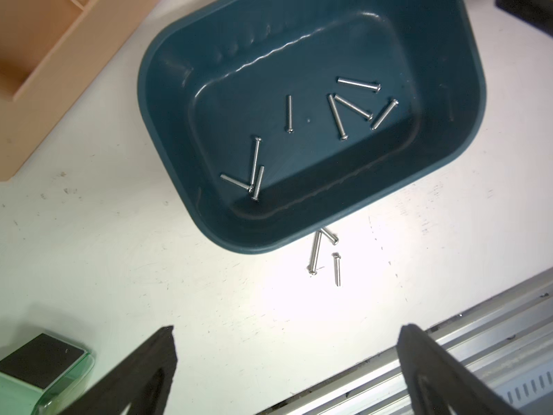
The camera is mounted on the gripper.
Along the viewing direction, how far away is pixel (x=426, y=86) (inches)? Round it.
Roughly 9 in from the viewpoint.
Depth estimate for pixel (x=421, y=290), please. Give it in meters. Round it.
It's about 0.26 m away.
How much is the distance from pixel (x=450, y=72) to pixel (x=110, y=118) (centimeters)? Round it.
Close to 31 cm.
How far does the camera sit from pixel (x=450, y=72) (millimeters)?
It's about 197 mm away.
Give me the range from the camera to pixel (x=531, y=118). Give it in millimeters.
That's 234 mm.
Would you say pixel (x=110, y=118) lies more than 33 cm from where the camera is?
No.
